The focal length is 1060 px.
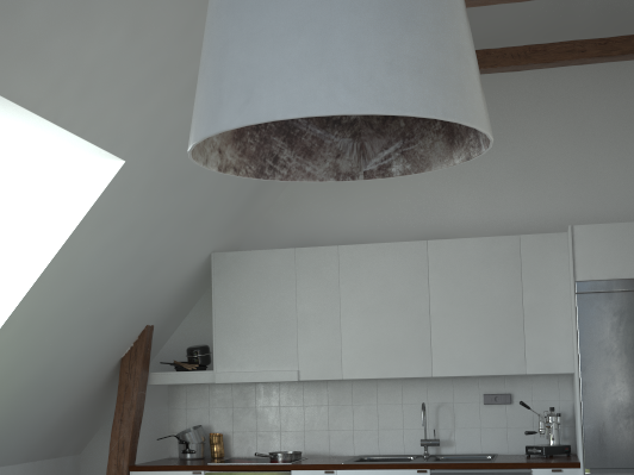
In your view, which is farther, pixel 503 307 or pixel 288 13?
pixel 503 307

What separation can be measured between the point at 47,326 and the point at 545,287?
3.14 metres

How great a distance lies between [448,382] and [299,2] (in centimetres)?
545

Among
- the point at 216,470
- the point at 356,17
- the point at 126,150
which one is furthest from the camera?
the point at 216,470

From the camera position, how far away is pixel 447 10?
229 cm

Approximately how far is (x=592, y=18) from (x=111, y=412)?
4.46 metres

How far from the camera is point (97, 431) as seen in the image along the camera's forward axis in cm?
782

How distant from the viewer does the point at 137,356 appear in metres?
7.20

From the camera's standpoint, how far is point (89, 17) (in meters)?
4.32

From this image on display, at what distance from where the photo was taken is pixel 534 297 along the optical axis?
22.5 ft

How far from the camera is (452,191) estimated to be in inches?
296

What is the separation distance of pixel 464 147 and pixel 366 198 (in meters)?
5.05

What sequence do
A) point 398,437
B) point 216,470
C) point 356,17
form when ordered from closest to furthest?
point 356,17 → point 216,470 → point 398,437

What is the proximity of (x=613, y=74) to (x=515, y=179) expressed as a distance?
96 centimetres

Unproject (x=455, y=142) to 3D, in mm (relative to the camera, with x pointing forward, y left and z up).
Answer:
(2622, -340, 232)

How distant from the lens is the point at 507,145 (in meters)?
7.48

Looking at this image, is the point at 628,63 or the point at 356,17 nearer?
the point at 356,17

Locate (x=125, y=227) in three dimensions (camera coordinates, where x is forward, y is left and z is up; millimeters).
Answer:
(5911, 1074, 53)

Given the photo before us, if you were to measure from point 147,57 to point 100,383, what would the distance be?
3.04 metres

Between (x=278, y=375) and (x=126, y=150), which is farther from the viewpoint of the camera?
(x=278, y=375)

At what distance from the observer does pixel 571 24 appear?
24.6 ft

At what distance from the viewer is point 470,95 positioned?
7.45 feet

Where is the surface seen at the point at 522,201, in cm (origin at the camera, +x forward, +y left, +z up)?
(741, -142, 24)
